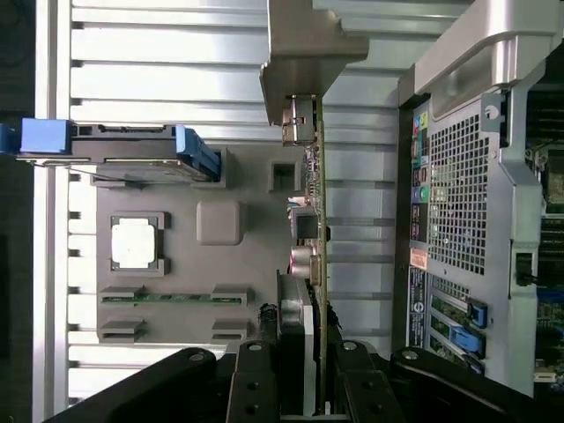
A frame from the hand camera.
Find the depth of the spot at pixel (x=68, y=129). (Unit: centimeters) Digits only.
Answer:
20.7
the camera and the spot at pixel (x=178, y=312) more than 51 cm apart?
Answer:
no
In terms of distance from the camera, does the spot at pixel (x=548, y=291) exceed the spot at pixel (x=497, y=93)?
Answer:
yes
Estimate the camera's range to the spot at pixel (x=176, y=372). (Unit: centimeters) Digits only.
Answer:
9.1
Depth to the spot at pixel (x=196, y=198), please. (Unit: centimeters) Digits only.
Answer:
36.0
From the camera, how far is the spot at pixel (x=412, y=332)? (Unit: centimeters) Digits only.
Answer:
35.5
